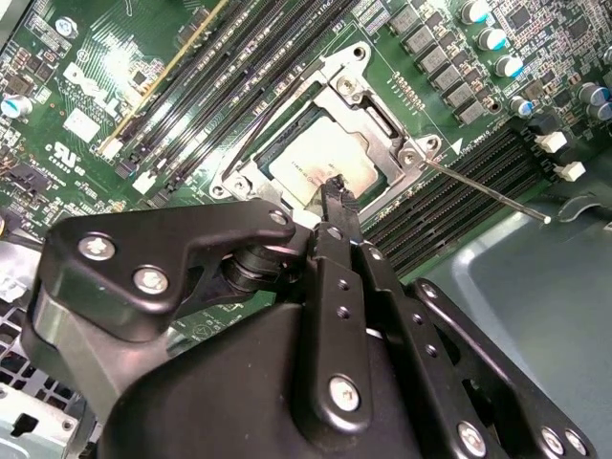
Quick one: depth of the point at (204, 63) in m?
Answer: 0.163 m
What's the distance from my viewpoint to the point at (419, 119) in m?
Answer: 0.179 m
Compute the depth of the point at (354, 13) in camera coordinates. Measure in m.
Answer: 0.157 m
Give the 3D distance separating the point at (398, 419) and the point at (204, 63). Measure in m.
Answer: 0.153 m
